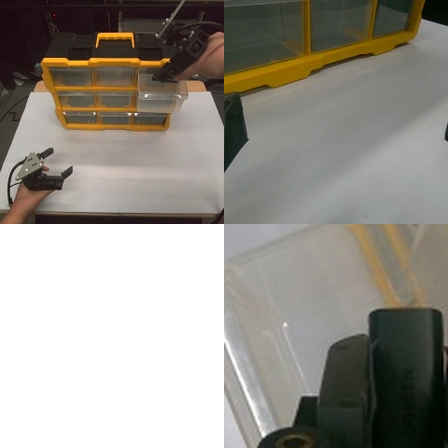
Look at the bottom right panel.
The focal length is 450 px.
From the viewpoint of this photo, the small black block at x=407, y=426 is 0.095 metres away.
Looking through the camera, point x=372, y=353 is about 0.100 metres away.
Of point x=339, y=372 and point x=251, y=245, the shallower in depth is point x=339, y=372.
